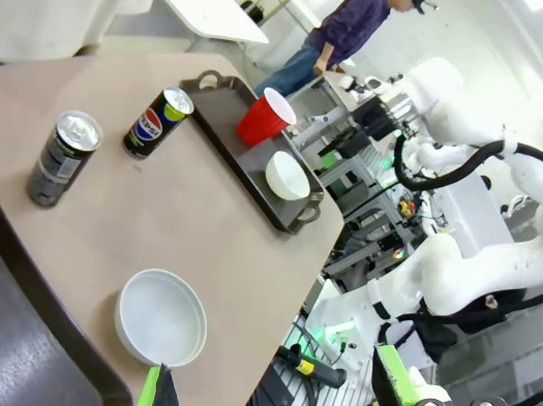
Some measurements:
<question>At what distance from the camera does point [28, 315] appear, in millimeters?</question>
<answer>297 mm.</answer>
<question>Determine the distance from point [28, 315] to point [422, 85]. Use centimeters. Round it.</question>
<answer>76 cm.</answer>
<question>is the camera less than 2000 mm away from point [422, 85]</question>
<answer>Yes.</answer>
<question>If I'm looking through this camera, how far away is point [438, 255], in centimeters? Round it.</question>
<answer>78 cm.</answer>
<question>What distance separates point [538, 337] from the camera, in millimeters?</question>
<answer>2467 mm.</answer>
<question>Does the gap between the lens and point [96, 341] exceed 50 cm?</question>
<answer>No.</answer>
